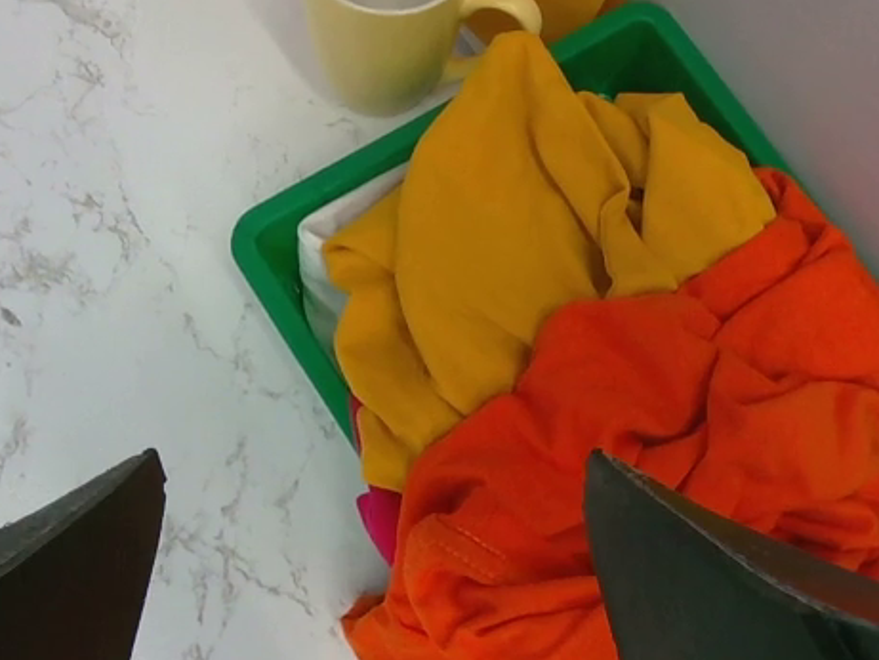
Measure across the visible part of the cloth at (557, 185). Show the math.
Actual span ≈ 18.7 cm
Endpoints: (336, 345), (681, 97)
Span in pixels = sqrt((681 - 336)^2 + (345 - 97)^2) = 425 px
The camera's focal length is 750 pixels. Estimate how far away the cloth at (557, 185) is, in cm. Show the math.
Distance from the camera = focal length * actual span / span in pixels = 750 * 18.7 / 425 = 33.0 cm
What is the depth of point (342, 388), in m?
0.318
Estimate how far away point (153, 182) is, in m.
0.402
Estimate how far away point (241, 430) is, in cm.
37.6
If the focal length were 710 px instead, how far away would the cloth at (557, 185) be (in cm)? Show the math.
Distance from the camera = focal length * actual span / span in pixels = 710 * 18.7 / 425 = 31.2 cm
